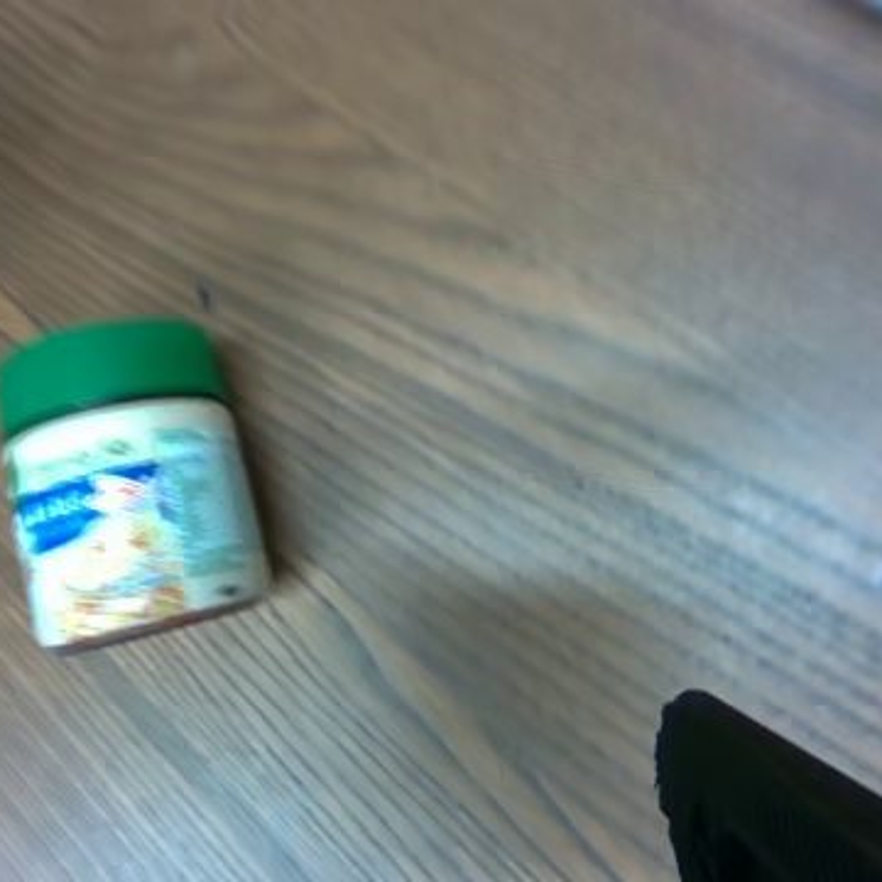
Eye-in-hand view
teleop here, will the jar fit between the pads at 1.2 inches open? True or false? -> False
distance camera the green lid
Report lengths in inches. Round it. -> Approx. 9 inches
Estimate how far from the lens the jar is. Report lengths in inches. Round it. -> Approx. 8 inches
